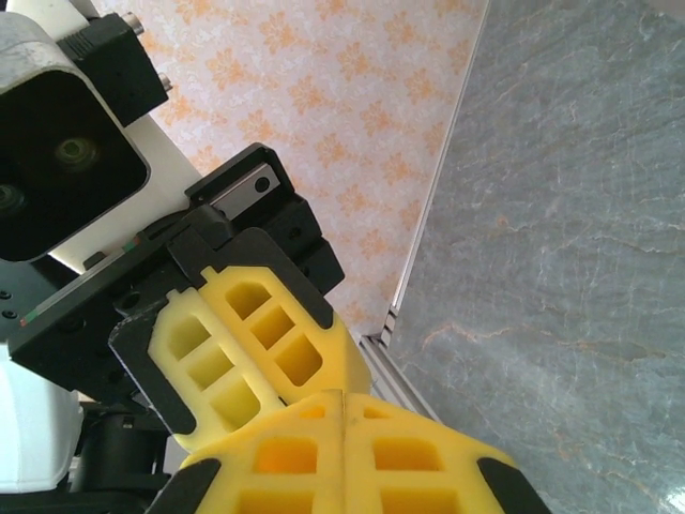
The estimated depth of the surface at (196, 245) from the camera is 125mm.
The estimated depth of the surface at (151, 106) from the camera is 110mm.
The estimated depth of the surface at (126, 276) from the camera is 124mm.
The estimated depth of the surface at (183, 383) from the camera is 105mm.
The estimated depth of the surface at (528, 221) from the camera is 469mm.
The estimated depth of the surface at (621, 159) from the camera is 377mm.
